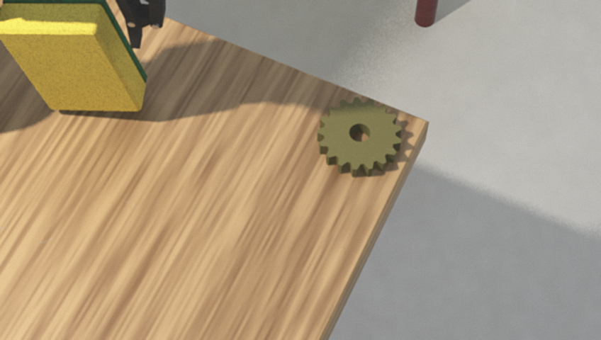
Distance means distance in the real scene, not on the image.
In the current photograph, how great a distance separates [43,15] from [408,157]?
26.9cm

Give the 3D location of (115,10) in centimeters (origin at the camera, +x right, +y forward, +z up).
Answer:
(-13.9, 93.2, 12.0)

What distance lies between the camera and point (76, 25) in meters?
0.779

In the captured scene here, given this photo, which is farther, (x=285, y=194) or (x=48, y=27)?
(x=285, y=194)

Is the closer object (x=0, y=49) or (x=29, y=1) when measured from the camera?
(x=29, y=1)

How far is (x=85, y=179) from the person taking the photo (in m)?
0.862

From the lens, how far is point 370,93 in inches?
64.02

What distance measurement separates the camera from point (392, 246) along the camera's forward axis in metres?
1.520

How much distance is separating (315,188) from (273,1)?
2.856 ft

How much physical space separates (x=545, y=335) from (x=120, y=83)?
0.796 m

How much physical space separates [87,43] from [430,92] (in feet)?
2.933

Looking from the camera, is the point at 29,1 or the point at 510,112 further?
the point at 510,112

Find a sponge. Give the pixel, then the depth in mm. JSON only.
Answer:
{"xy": [74, 54], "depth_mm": 802}

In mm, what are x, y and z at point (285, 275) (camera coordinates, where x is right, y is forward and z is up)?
(-10, 829, -71)

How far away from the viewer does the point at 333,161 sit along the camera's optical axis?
2.840 feet

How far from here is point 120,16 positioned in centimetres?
92.9

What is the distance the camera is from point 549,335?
4.809 feet

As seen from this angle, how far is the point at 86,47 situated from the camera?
792 millimetres
